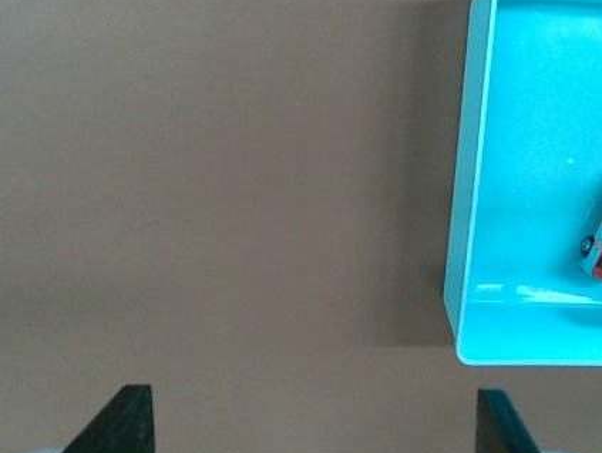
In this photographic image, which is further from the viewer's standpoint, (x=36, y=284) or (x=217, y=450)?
(x=217, y=450)

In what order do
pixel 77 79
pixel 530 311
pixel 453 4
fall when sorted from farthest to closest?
pixel 530 311 > pixel 77 79 > pixel 453 4

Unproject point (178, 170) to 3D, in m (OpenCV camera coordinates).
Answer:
(-0.113, -0.053, 0.524)

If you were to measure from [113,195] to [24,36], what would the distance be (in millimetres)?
157

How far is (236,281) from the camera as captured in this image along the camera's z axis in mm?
550

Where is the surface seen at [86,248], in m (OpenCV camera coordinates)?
(-0.203, 0.020, 0.547)

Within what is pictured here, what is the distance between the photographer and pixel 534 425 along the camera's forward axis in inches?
22.89

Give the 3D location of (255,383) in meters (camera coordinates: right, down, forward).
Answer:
(-0.045, 0.160, 0.579)

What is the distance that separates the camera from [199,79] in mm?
501

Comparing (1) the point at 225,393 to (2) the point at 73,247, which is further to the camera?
(1) the point at 225,393

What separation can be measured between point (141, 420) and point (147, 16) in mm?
422

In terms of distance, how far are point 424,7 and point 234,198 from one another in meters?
0.248

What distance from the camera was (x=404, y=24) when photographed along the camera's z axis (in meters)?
0.480

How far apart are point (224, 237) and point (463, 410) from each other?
1.019ft

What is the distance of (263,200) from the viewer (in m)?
0.528

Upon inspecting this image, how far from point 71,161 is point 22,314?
0.162 metres

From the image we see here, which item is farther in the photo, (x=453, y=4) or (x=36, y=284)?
(x=36, y=284)

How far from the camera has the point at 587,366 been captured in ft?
1.844

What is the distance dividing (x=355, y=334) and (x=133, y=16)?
36.3cm

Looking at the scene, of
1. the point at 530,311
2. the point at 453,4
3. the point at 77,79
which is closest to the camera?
the point at 453,4

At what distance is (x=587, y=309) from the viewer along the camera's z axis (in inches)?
21.23

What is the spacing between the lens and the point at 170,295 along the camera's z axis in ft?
1.826

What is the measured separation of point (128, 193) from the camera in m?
0.531
